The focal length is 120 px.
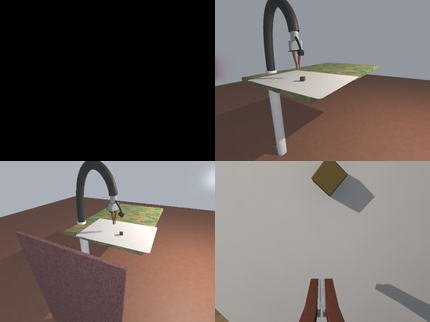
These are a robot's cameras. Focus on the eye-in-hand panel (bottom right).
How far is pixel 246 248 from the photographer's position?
17.0 cm

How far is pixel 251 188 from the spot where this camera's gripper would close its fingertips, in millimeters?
139

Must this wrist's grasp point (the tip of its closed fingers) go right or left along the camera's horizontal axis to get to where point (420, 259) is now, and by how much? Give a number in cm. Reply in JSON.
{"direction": "right", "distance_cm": 14.7}

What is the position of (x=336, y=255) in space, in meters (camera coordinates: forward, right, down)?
(0.173, 0.021, 0.022)

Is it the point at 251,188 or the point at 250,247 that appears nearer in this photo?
the point at 251,188

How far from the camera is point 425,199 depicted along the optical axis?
14.5 centimetres

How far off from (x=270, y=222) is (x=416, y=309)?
282mm

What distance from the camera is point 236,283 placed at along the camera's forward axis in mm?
191

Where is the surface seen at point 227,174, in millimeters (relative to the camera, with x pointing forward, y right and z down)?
(138, -113, -79)

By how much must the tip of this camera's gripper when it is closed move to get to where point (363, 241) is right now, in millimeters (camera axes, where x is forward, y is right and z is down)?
(50, 59, -40)

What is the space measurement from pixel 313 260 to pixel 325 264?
21 millimetres

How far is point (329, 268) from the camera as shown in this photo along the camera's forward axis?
7.09 inches

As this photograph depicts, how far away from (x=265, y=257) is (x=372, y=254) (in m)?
0.160

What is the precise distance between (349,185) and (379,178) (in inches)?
1.39

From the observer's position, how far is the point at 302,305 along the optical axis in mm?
207

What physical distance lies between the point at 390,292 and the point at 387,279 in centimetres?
2.7

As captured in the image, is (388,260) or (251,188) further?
(388,260)

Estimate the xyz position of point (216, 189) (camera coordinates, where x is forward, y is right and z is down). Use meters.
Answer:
(0.144, -0.131, -0.064)

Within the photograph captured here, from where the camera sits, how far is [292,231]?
0.527 ft

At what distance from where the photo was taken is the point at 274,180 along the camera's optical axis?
14.0 centimetres

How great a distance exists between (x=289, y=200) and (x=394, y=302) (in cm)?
23.5

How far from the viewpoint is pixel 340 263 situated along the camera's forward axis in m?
0.177

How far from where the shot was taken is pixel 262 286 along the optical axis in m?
0.193

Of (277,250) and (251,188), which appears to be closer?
(251,188)
